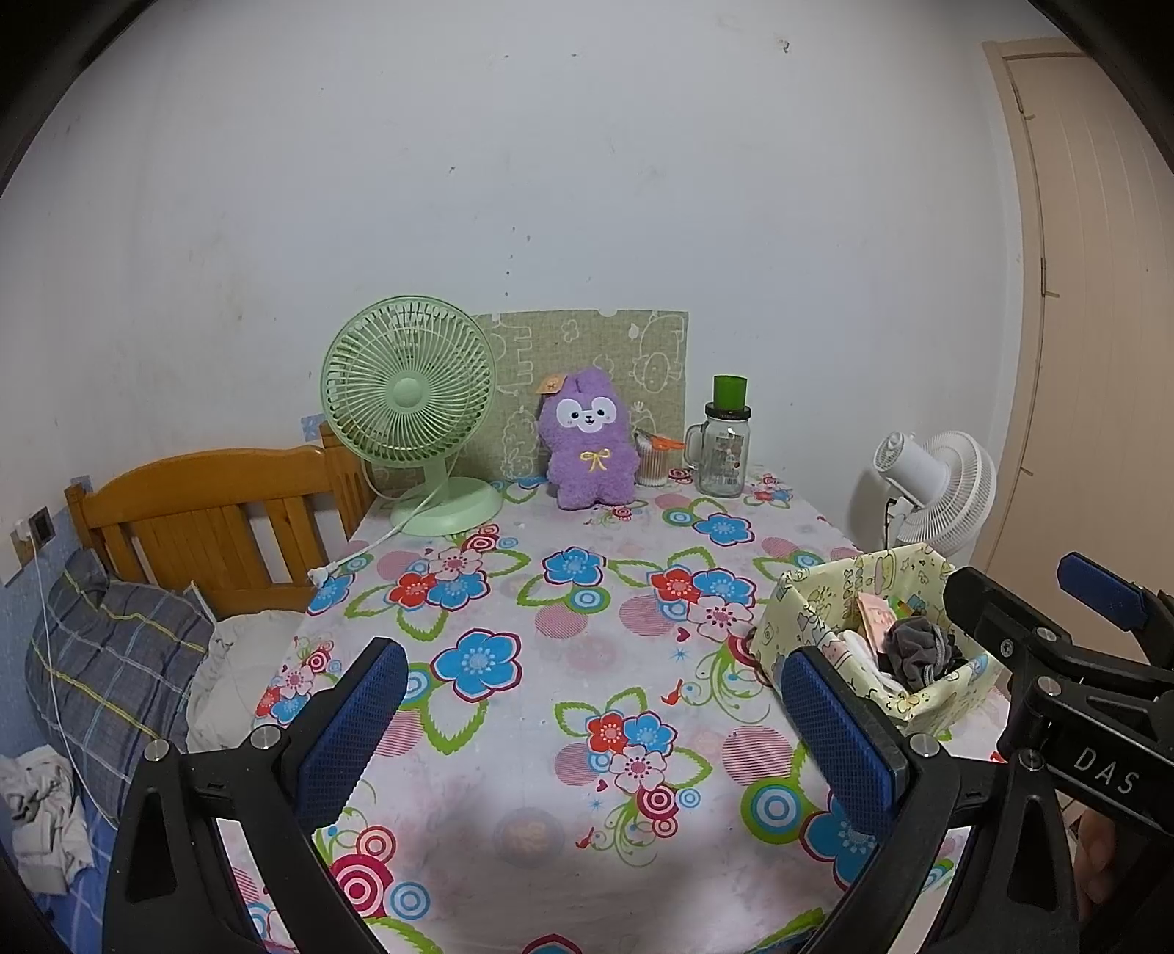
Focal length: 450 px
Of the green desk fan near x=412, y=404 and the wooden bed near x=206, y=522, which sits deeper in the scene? The wooden bed.
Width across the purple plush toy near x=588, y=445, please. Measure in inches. Approximately 5.1 in.
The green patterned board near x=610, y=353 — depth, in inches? Approximately 28.0 in.
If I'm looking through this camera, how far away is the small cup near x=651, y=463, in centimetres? Approximately 71.8 cm.
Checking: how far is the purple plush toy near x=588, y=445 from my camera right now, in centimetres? Approximately 64.6 cm.
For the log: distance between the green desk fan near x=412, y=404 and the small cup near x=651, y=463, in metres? Approximately 0.389 m.
